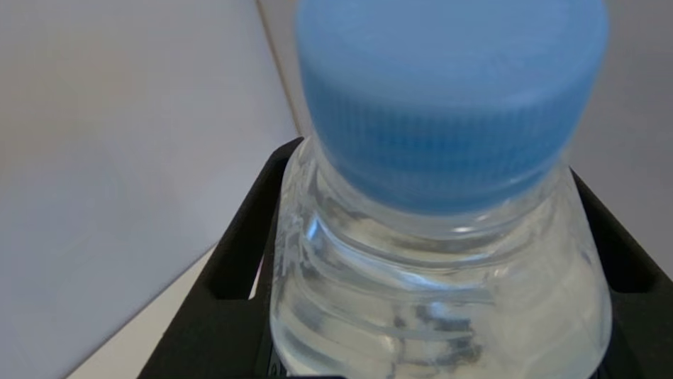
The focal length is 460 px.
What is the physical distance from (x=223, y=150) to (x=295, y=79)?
85 mm

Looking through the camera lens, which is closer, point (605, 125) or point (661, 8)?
point (661, 8)

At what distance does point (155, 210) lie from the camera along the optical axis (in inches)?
14.64

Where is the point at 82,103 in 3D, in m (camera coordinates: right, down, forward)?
(-0.157, -0.054, 0.299)

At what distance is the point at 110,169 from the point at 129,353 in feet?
0.49

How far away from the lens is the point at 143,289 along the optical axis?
0.40 metres

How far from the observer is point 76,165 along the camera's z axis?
1.029ft

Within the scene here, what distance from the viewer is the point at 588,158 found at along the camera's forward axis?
23.9 centimetres

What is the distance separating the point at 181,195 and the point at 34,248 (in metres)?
0.10

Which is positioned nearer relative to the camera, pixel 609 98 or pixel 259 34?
pixel 609 98

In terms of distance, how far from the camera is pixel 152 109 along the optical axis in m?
0.33

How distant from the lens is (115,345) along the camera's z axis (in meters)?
0.38

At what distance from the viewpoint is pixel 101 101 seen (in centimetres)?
30.6

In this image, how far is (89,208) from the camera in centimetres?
33.3

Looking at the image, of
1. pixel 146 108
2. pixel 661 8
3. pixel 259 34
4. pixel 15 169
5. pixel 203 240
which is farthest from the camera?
pixel 203 240

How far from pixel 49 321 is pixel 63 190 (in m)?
0.10

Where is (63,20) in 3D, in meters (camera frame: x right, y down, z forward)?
(-0.154, -0.096, 0.271)

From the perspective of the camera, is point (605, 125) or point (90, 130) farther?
point (90, 130)

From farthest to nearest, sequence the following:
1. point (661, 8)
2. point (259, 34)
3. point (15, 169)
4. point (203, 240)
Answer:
point (203, 240)
point (259, 34)
point (15, 169)
point (661, 8)

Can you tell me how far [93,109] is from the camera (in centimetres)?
30.6

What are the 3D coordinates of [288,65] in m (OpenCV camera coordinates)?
(-0.039, -0.103, 0.384)

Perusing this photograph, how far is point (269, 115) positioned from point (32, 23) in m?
0.19

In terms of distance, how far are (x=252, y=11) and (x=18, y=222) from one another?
0.694ft
